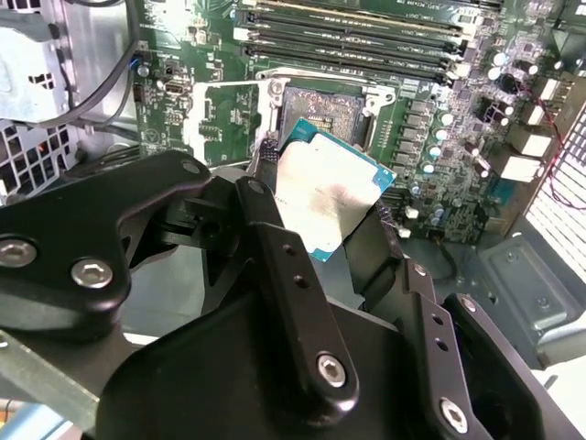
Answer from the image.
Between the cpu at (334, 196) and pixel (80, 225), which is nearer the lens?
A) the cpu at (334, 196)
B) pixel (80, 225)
B
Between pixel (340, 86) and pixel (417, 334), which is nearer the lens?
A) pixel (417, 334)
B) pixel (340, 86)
A
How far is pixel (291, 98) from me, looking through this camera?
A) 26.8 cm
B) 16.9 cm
A
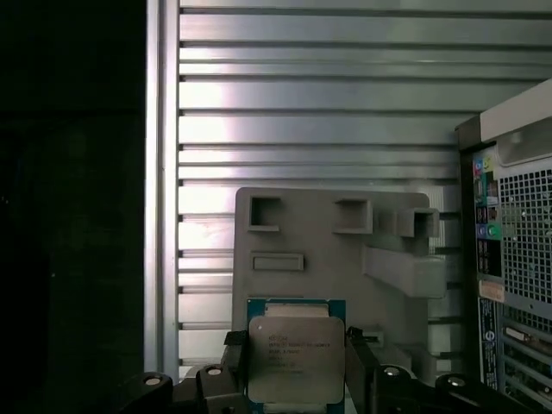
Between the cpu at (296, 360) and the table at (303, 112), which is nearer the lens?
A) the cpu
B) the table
A
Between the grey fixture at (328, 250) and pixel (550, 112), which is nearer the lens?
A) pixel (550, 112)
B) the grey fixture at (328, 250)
A
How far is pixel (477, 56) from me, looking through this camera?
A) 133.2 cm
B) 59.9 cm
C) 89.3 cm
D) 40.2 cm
D
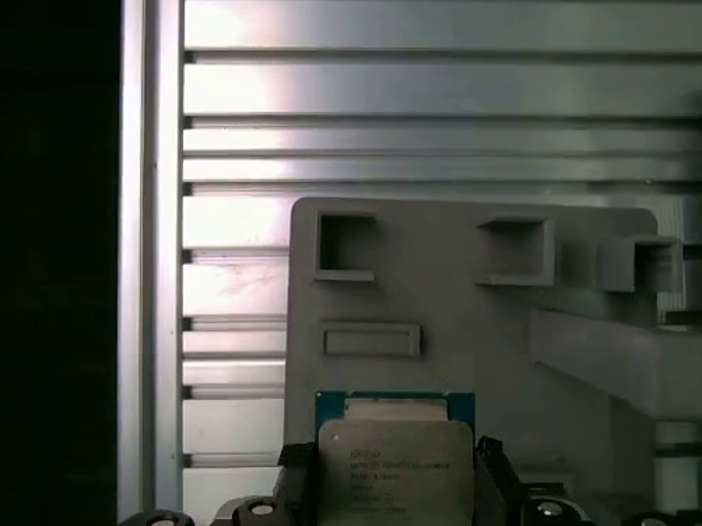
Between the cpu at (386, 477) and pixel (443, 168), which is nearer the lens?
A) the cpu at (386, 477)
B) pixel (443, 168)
A
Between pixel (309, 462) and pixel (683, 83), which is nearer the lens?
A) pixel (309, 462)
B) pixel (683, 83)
A
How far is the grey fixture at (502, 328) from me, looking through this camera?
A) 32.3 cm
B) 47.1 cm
A
